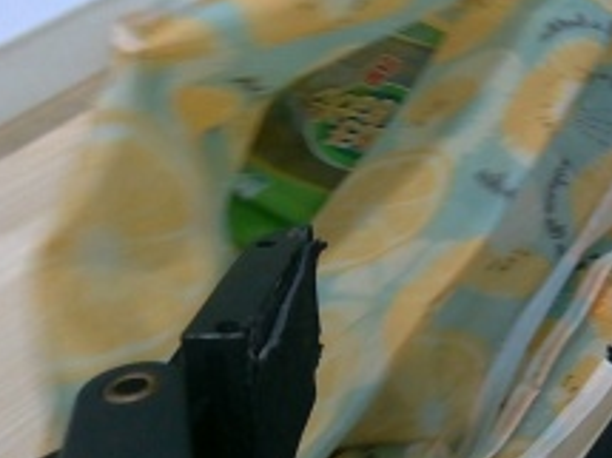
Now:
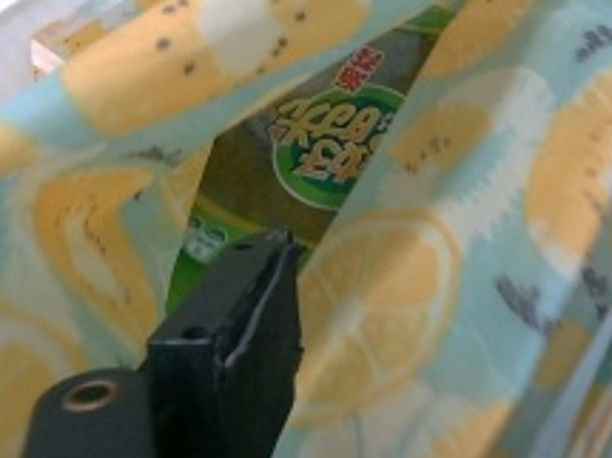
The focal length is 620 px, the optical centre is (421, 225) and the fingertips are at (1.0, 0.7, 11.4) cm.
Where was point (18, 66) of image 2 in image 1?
[100, 44]
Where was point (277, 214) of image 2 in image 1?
[308, 170]
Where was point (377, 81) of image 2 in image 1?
[392, 80]
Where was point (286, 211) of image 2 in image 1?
[315, 168]
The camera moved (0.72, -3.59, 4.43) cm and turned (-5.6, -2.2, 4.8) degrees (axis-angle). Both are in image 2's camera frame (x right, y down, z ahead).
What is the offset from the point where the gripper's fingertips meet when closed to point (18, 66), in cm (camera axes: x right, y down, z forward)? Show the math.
In image 1: (100, 44)
Lens distortion: small
Corrected for the turn = (100, 44) rotated by (5.6, 2.2, -4.8) degrees = (103, 8)
Shift in x = 103 - 18 = 85 px
Pixels from centre = 103 - 421 = -318 px
Depth = (focal length · move right - pixels from centre · move ahead) / shift = (620 · 0.72 - (-318) · 4.43) / 85 = (446.4 - (-1408.74)) / 85 = 1855.14 / 85 = 21.8 cm
Right of the camera ≈ -14.3 cm
Down from the camera ≈ -5.7 cm
Offset = (right, down, depth) - fingertips = (-14.3, -5.7, 21.8) - (1.0, 0.7, 11.4) = (-15.3, -6.4, 10.4) cm
Between the fingers? no
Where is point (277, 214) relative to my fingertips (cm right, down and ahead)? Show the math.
In image 1: (308, 170)
Lens distortion: small
Corrected for the turn = (308, 170) rotated by (5.6, 2.2, -4.8) degrees = (324, 118)
Shift in y = 118 - 214 = -96 px
Pixels from centre = 118 - 225 = -107 px
Depth = (focal length · move down - pixels from centre · move ahead) / shift = (620 · (-3.59) - (-107) · 4.43) / (-96) = (-2225.8 - (-474.01)) / (-96) = -1751.79 / (-96) = 18.2 cm
Right of the camera = (x - centre x) · depth / focal length = (277 - 421) · 18.2 / 620 = -4.2 cm
Down from the camera = (y - centre y) · depth / focal length = (214 - 225) · 18.2 / 620 = -0.3 cm
Offset = (right, down, depth) - fingertips = (-4.2, -0.3, 18.2) - (1.0, 0.7, 11.4) = (-5.2, -1.0, 6.8) cm
Between the fingers? no
